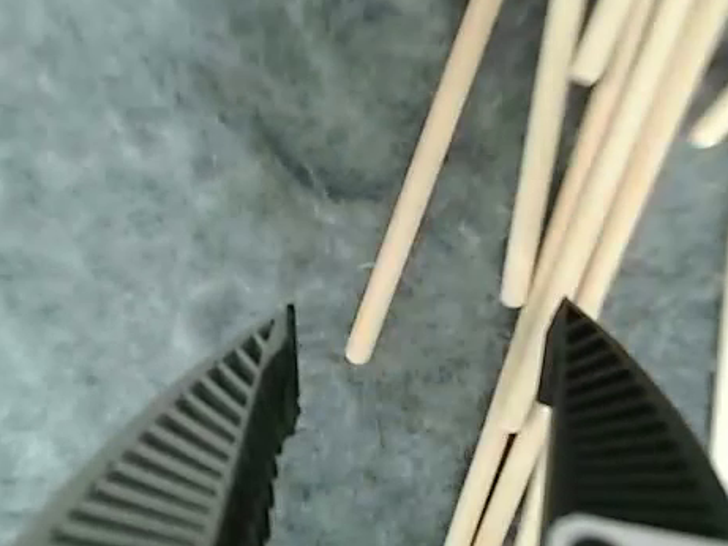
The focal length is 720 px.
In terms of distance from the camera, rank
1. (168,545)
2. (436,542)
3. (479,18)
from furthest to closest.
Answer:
(436,542)
(479,18)
(168,545)

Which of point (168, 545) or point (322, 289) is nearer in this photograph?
point (168, 545)

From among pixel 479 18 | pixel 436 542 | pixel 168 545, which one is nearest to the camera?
pixel 168 545

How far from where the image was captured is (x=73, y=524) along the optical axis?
82mm

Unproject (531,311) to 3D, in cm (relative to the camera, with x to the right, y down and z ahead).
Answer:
(3.4, 0.8, 14.8)

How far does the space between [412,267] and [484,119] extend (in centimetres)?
3.3

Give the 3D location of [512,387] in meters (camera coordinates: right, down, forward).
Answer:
(0.031, 0.024, 0.154)

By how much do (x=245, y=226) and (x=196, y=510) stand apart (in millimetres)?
68

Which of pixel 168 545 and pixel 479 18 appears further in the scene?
pixel 479 18

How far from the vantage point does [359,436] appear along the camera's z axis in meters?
0.16

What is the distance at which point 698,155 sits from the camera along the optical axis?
5.34 inches

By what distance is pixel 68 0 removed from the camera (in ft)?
0.40

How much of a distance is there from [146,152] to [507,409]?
0.300 feet

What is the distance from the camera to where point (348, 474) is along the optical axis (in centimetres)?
16.9

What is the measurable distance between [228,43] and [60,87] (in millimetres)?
32

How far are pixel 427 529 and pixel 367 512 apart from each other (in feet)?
0.05

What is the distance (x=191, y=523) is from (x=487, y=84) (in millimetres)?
89

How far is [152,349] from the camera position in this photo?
0.15 metres

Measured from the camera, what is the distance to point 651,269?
0.15 metres

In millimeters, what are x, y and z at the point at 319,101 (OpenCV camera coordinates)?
(-8, -32, 131)

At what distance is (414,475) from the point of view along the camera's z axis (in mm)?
169

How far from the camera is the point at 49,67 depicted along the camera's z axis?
0.421ft

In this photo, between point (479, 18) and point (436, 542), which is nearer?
point (479, 18)
